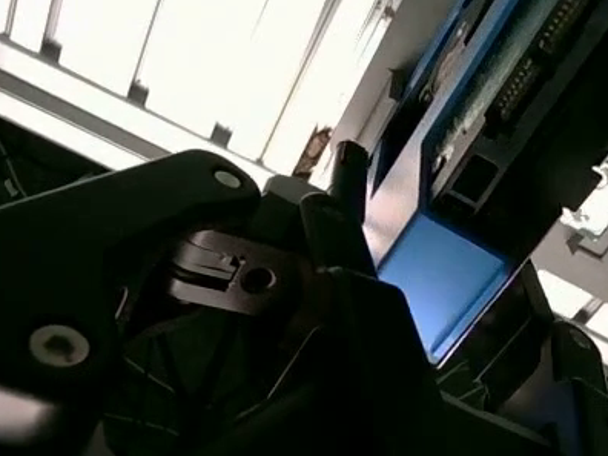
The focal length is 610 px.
I'd like the distance from the camera to the spot at (578, 419). Answer in cm. Digits only.
8.7

What is the distance between the camera and the spot at (492, 453) (cm)? Digits only.
8.0

Which has more distance from the camera: the spot at (358, 85) or the spot at (349, 304)?
spot at (358, 85)

I'm checking: the spot at (344, 229) further than 5.5 cm from the camera?
yes

Distance of the spot at (103, 46) from the lens (cm)? Digits only.
27.2

Camera distance of the spot at (596, 287) (cm)? Digits only.
27.7

